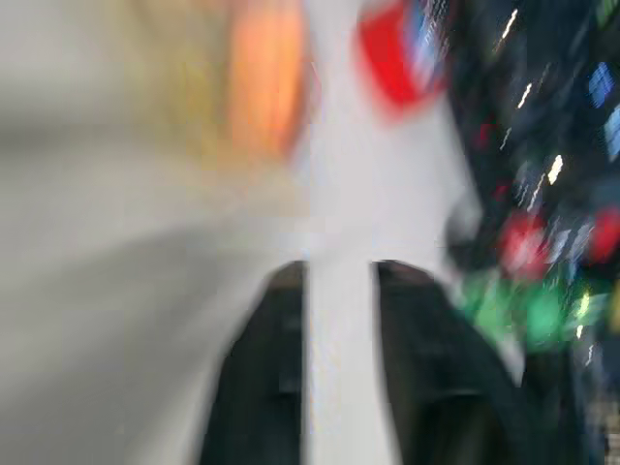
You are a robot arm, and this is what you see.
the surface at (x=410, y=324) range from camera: 70 mm
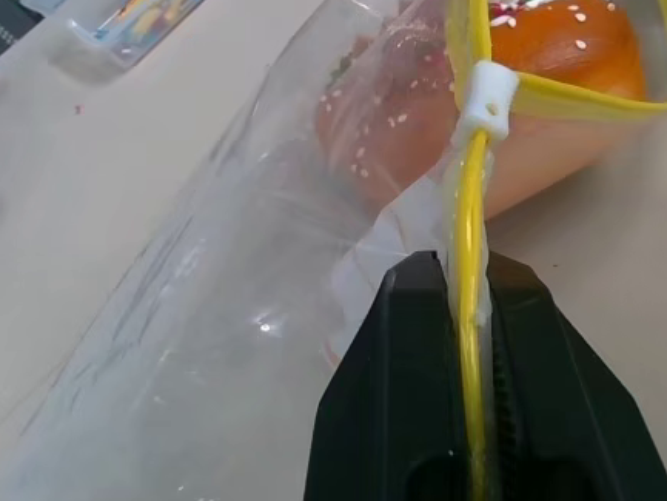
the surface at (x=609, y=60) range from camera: 134 mm
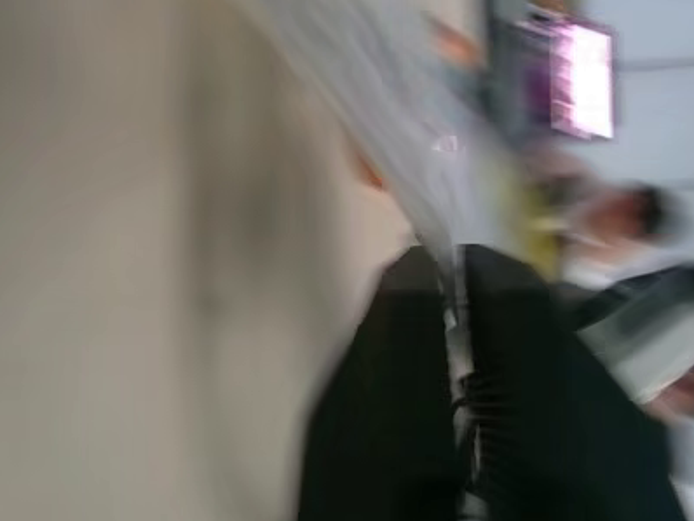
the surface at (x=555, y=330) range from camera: 75 mm
